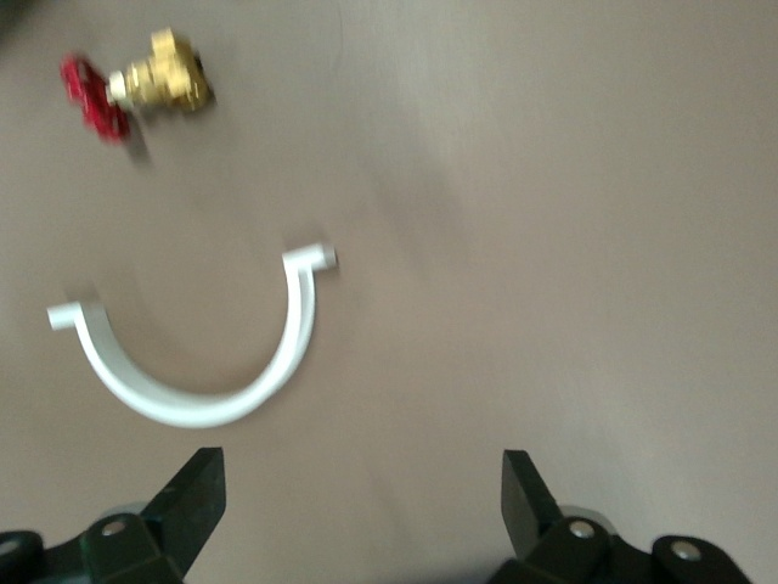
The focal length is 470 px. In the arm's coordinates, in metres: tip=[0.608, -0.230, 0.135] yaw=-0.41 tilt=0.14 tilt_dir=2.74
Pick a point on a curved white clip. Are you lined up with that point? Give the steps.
Curved white clip: pixel (196, 410)
Going straight down, the gripper lands at: (408, 374)
Offset right in the picture ≈ -0.138 m
Offset up in the picture ≈ -0.022 m
Picture right, in the arm's axes = (cos(yaw), sin(yaw)) = (cos(-0.41), sin(-0.41)) = (0.917, -0.399)
Picture up, in the arm's axes = (-sin(yaw), cos(yaw)) = (0.399, 0.917)
Move = offset right × picture right + offset up × picture up = -0.138 × (0.917, -0.399) + (-0.022) × (0.399, 0.917) = (-0.135, 0.035) m
Goal = tip + move = (0.608, -0.230) + (-0.135, 0.035) = (0.473, -0.195) m
Distance to move = √((-0.135)² + 0.035²) = 0.139 m
Lined up (within 0.02 m)? 0.139 ≥ 0.02, so no
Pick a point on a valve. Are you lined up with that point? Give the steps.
Valve: pixel (164, 86)
Going straight down, the gripper lands at: (408, 374)
Offset right in the picture ≈ -0.144 m
Offset up in the picture ≈ 0.182 m
Picture right, in the arm's axes = (cos(yaw), sin(yaw)) = (cos(-0.41), sin(-0.41)) = (0.917, -0.399)
Picture up, in the arm's axes = (-sin(yaw), cos(yaw)) = (0.399, 0.917)
Move = offset right × picture right + offset up × picture up = -0.144 × (0.917, -0.399) + 0.182 × (0.399, 0.917) = (-0.059, 0.224) m
Goal = tip + move = (0.608, -0.230) + (-0.059, 0.224) = (0.549, -0.006) m
Distance to move = √((-0.059)² + 0.224²) = 0.232 m
Lined up (within 0.02 m)? 0.232 ≥ 0.02, so no
